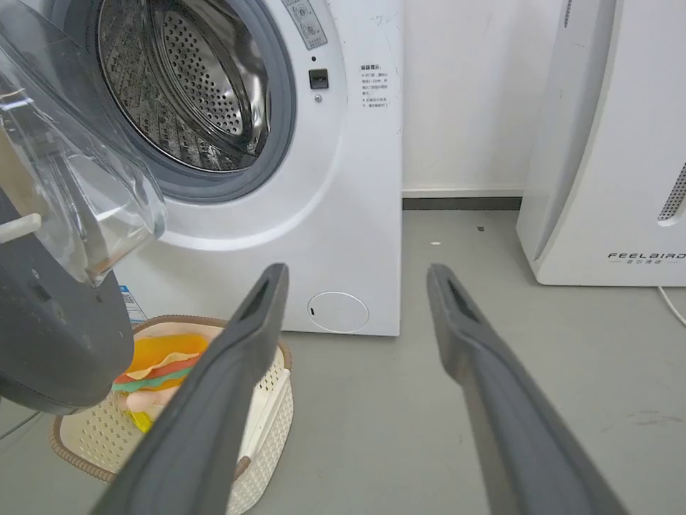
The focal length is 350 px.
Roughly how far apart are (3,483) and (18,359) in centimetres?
58.5

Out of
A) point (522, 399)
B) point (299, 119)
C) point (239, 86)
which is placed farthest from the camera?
point (239, 86)

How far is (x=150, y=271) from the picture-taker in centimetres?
65.0

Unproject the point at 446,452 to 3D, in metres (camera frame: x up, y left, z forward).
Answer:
(-0.294, -0.157, 0.526)

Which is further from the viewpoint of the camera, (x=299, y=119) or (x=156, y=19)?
(x=156, y=19)

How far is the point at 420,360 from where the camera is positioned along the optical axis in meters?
0.66

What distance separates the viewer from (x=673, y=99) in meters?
0.47

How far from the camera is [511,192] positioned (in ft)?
3.18

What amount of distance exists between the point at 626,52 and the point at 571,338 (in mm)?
480

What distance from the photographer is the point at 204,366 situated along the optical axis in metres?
0.07

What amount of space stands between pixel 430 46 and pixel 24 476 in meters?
1.13

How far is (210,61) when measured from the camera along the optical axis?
775mm

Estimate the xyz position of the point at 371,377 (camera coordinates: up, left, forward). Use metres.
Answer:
(-0.217, -0.053, 0.641)

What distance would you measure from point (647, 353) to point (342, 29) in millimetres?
729

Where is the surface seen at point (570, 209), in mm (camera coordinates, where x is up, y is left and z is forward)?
(87, -413, 623)

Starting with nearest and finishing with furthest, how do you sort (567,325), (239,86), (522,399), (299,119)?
(522,399) → (299,119) → (567,325) → (239,86)

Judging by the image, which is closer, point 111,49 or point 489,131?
point 111,49

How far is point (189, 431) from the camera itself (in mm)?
62

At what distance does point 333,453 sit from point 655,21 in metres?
0.75

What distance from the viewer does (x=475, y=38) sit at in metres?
0.76

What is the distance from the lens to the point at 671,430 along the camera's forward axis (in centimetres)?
50.2

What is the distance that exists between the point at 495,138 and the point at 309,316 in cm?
65.6

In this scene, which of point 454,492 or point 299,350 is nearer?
point 454,492
